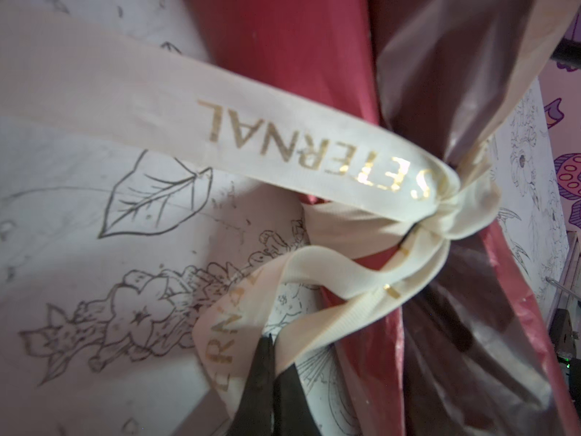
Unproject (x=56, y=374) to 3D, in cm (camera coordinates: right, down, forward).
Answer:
(-6.4, 4.0, 6.3)

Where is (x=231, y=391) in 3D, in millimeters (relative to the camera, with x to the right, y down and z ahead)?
(-21, 56, 85)

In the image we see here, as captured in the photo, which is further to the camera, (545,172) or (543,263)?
(545,172)

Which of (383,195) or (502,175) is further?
(502,175)

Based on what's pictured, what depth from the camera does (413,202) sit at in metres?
0.082

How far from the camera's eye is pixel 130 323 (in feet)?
0.240

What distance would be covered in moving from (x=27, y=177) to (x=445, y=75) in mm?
120

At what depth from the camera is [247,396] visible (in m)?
0.069

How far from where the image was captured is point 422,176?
7.8cm

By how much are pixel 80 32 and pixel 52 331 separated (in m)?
0.080

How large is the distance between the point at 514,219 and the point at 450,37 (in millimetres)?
311

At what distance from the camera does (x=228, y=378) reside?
0.278 feet

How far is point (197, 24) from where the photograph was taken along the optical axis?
84 mm

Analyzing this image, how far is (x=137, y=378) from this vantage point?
7.4cm

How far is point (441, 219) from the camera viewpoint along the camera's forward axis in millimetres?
85

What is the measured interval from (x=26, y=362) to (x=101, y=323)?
17mm

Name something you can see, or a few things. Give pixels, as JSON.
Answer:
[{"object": "cream ribbon", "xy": [277, 144]}]

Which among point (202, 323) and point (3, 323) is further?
point (202, 323)
